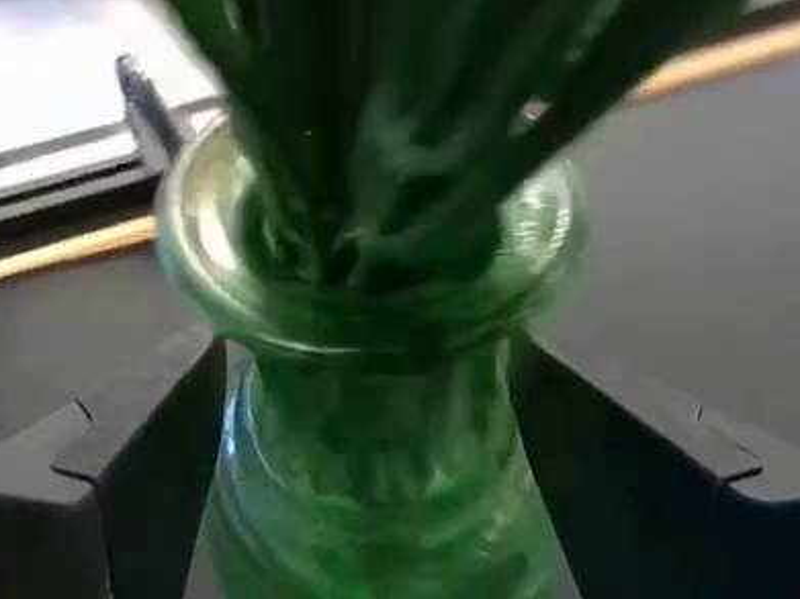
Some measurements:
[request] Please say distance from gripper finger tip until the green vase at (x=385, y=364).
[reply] Close to 2.9 cm.
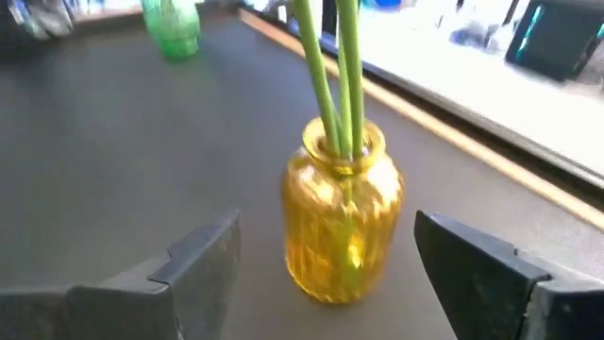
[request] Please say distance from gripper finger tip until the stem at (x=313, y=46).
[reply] Close to 6.0 cm.
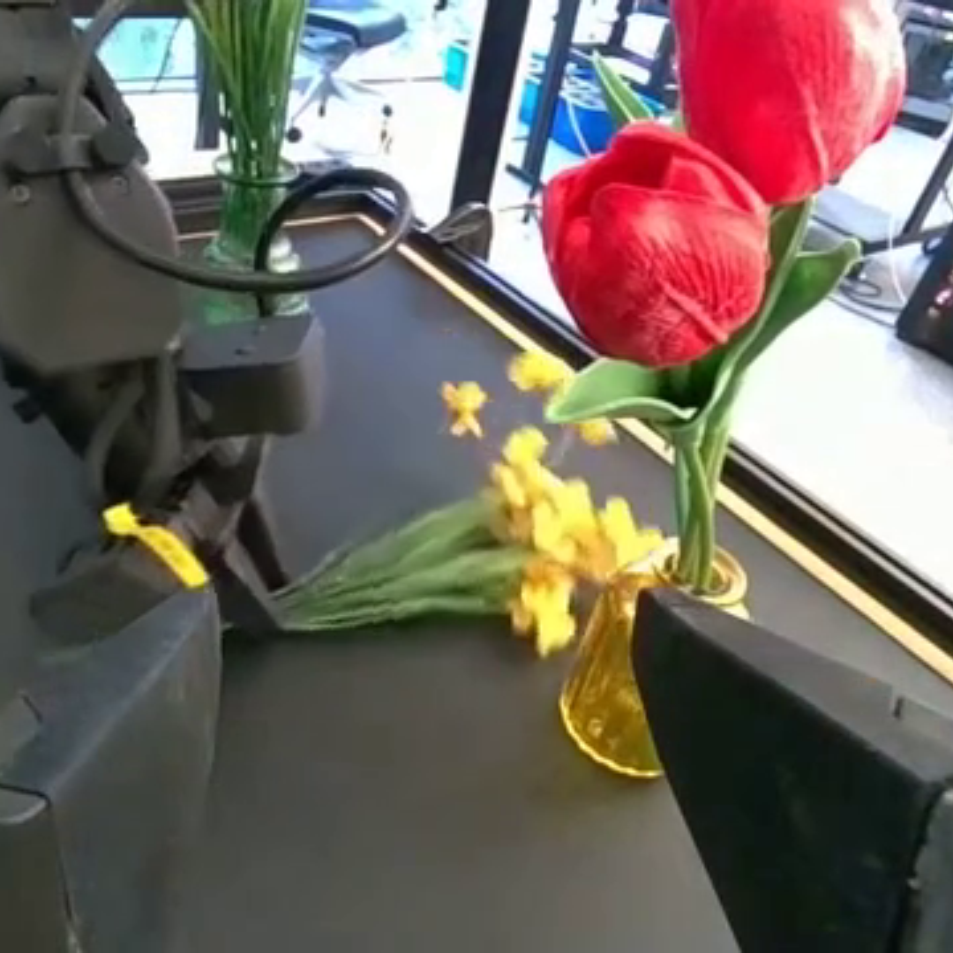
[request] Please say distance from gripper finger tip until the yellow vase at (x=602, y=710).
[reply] Close to 27.2 cm.
